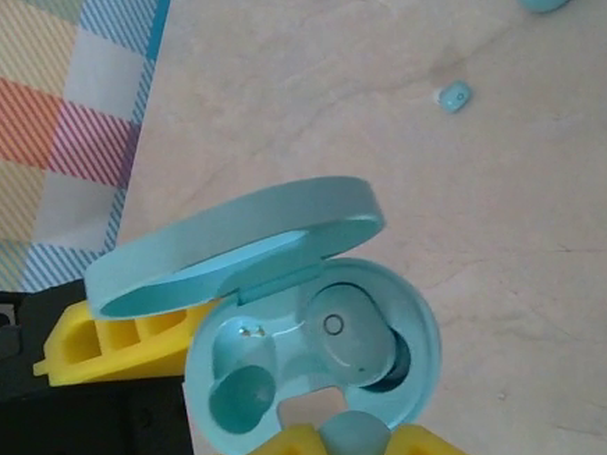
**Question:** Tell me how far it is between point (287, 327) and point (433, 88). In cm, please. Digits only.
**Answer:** 31.3

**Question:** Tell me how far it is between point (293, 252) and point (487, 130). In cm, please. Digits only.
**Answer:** 28.2

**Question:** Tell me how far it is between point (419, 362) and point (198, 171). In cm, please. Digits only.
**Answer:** 50.2

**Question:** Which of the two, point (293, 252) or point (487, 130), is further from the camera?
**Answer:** point (487, 130)

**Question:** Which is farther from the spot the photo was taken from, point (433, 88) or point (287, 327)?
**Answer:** point (433, 88)

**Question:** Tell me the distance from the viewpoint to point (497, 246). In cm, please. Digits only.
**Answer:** 33.2

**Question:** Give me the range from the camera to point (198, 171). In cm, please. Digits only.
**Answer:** 58.3

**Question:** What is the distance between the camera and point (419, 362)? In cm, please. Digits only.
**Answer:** 10.5

